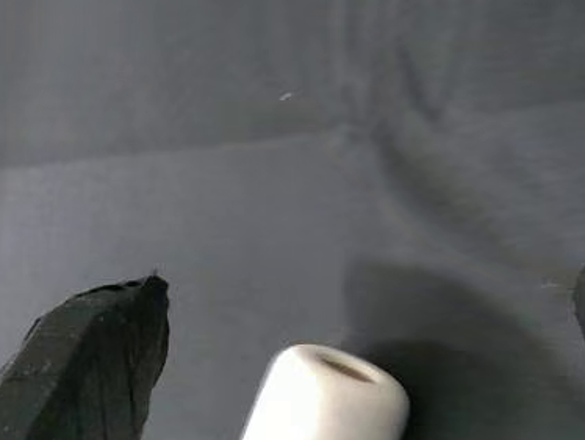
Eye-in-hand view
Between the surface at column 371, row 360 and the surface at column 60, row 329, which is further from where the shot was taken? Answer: the surface at column 371, row 360
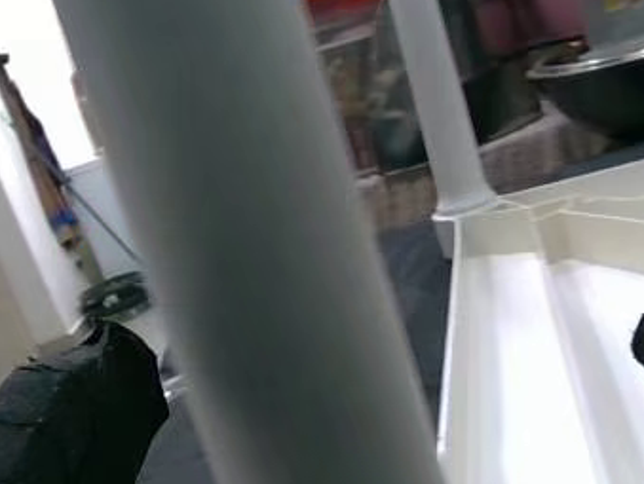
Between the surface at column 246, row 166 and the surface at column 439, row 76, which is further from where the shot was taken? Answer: the surface at column 439, row 76
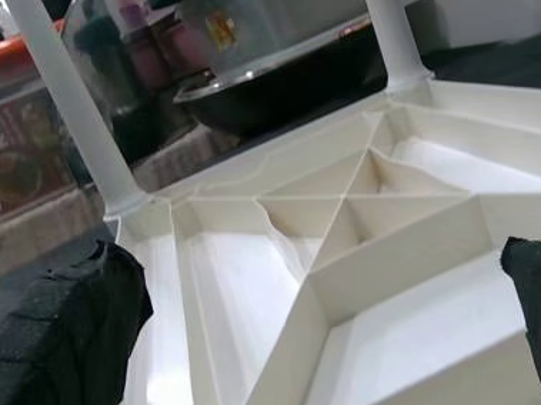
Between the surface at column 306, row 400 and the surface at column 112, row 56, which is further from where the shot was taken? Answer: the surface at column 112, row 56
